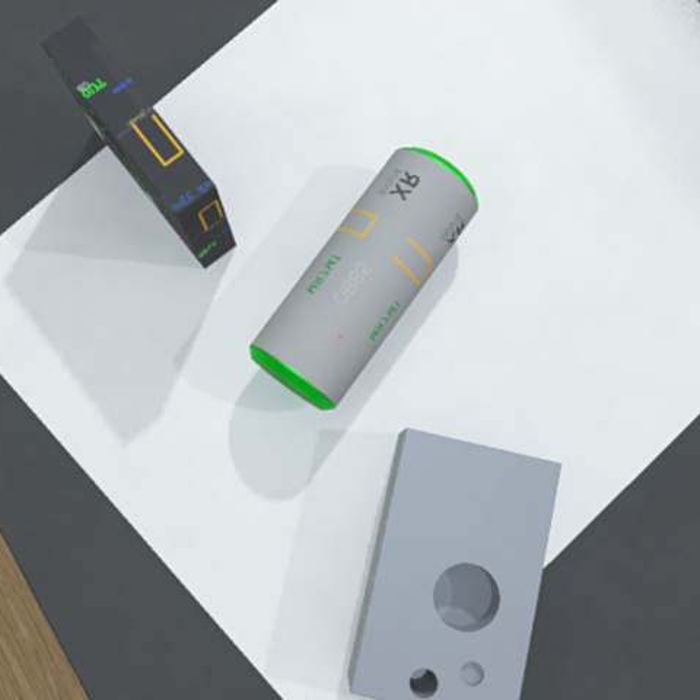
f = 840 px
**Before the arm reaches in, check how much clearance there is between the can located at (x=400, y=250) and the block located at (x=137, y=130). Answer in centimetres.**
4 cm

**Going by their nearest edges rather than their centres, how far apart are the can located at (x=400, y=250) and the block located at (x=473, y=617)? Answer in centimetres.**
3 cm

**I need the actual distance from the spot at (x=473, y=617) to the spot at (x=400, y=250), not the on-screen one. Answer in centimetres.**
18 cm

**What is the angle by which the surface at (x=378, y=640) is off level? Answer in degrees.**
0°

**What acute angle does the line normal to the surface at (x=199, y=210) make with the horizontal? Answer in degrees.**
0°

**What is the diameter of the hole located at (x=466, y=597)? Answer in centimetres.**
3 cm

